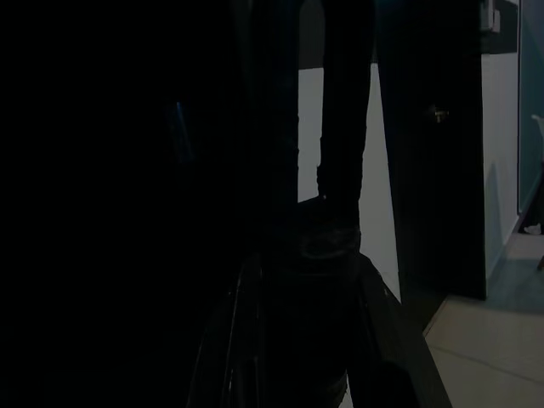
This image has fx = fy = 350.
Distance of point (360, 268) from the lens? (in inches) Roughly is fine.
3 inches
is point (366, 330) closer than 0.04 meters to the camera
No
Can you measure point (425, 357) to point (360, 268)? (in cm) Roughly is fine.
2 centimeters
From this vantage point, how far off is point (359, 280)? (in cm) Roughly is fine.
7 centimeters
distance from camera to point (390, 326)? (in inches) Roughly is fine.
3 inches
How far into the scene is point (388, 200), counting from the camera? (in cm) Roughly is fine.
75 centimeters
